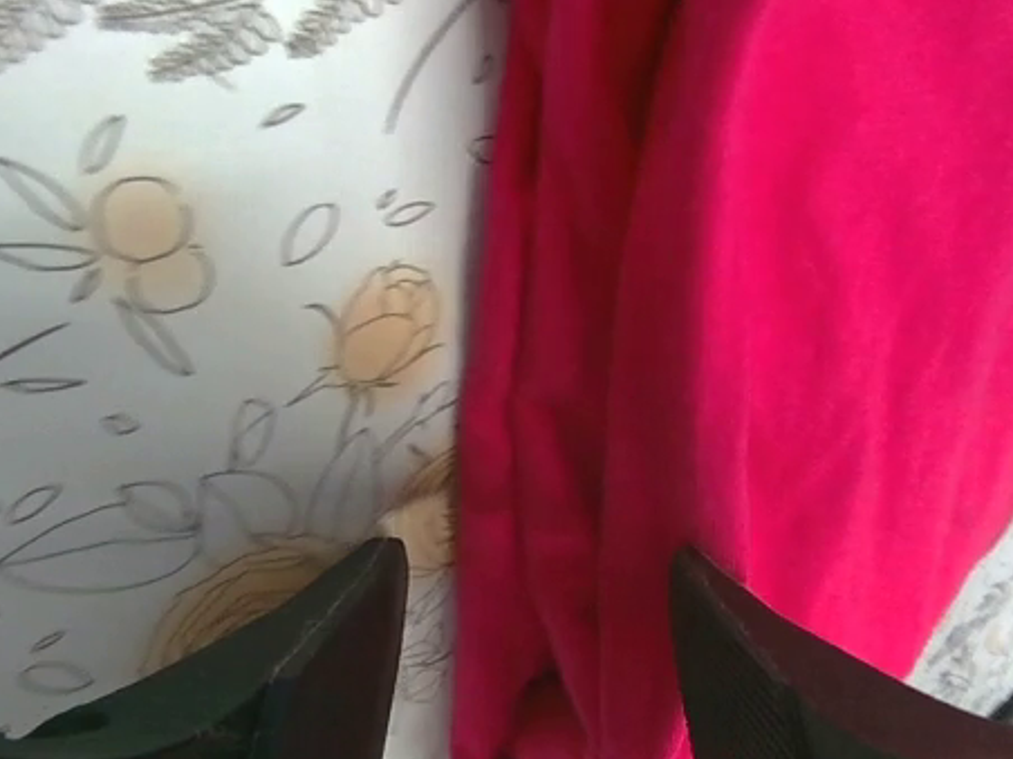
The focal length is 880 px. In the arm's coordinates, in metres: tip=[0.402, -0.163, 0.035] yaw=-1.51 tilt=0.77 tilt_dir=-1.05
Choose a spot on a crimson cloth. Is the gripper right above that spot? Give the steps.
Crimson cloth: pixel (837, 162)
Spot straight below the gripper: (510, 543)
Error right in the image ~ 0.051 m
Error up in the image ~ 0.061 m
Image right, in the arm's axes = (cos(yaw), sin(yaw)) = (cos(-1.51), sin(-1.51)) = (0.061, -0.998)
Image up, in the arm's axes = (-sin(yaw), cos(yaw)) = (0.998, 0.061)
Move = error right * image right + error up * image up = 0.051 * (0.061, -0.998) + 0.061 * (0.998, 0.061) = (0.064, -0.047) m
Target = tip + move = (0.402, -0.163) + (0.064, -0.047) = (0.466, -0.210) m
Distance to move = sqrt(0.064**2 + (-0.047)**2) = 0.079 m
Lined up (within 0.02 m)? 0.079 >= 0.02, so no
